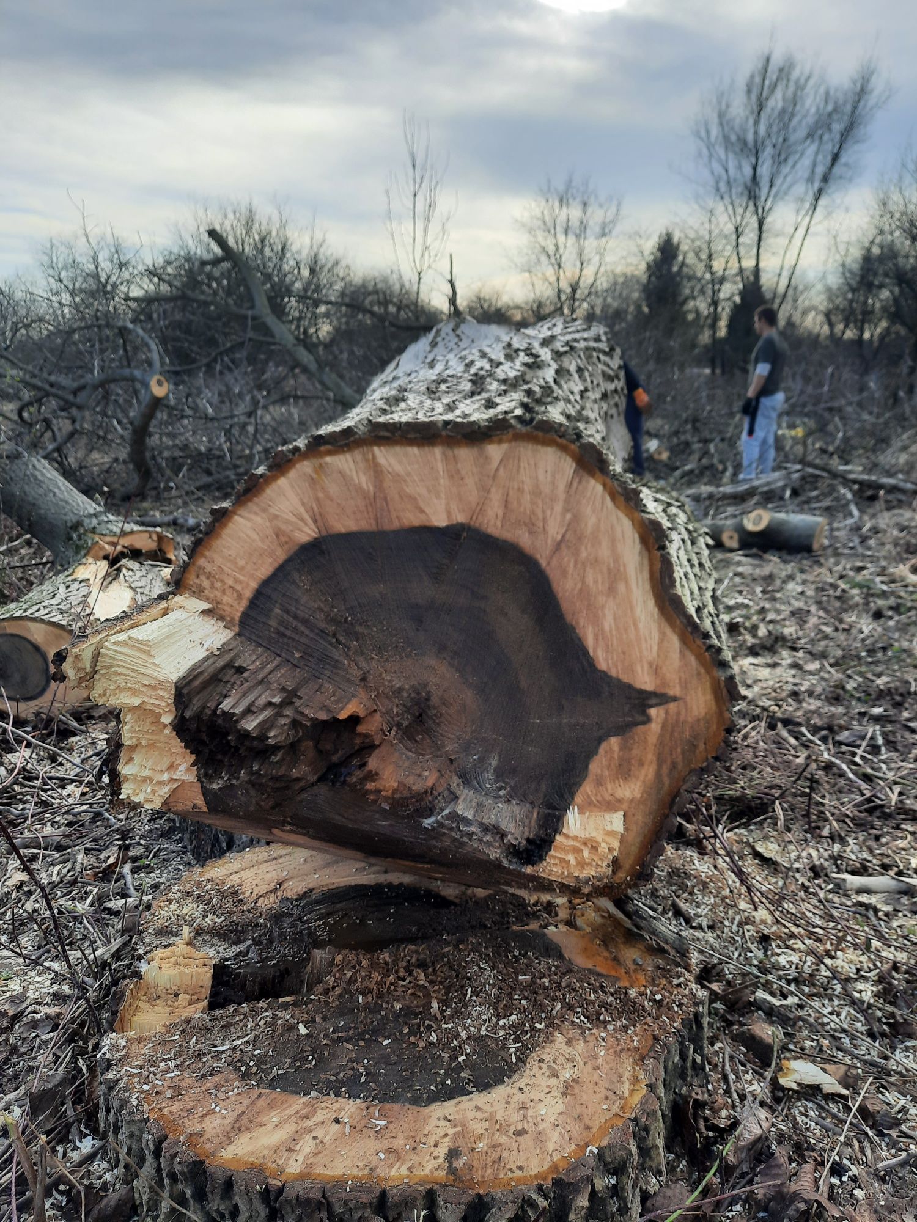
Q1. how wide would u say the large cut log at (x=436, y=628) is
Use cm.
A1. It measures about 78.0cm.

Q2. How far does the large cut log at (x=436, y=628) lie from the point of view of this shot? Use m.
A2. The camera is 1.116m from the large cut log at (x=436, y=628).

